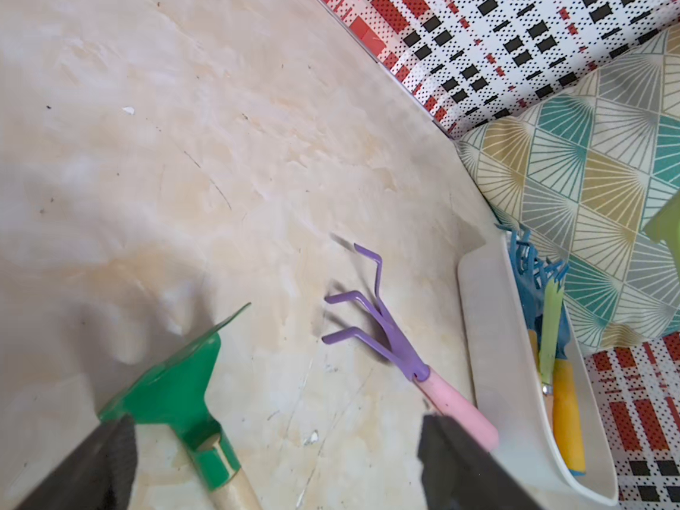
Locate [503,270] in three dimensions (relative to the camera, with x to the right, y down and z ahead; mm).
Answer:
(166, 12, 459)

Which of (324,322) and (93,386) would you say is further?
(324,322)

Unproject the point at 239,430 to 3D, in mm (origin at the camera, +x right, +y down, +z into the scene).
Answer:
(-57, 89, 223)

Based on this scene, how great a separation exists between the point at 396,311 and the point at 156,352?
0.236 m

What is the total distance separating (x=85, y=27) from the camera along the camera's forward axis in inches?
8.44

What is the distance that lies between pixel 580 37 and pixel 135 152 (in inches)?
26.19

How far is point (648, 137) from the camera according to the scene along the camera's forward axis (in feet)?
1.896

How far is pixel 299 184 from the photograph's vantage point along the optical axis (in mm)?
333

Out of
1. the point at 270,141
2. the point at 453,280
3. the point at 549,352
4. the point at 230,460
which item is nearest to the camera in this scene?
the point at 230,460

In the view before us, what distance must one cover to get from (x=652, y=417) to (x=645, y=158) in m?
0.405

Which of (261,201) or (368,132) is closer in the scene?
(261,201)

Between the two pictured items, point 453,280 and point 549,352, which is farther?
point 453,280

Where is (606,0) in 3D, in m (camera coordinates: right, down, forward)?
(0.355, -0.326, 0.578)

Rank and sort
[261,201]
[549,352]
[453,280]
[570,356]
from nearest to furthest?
[261,201]
[549,352]
[453,280]
[570,356]

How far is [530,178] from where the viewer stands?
650mm

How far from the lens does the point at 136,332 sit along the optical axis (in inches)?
7.54

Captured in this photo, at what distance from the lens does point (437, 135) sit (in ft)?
2.116

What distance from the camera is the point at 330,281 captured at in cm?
32.4

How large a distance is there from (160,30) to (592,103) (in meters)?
0.599

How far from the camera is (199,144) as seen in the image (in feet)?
0.852

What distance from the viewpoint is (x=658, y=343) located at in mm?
779

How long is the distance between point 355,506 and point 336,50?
43.2cm

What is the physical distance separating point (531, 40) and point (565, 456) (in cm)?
51.9
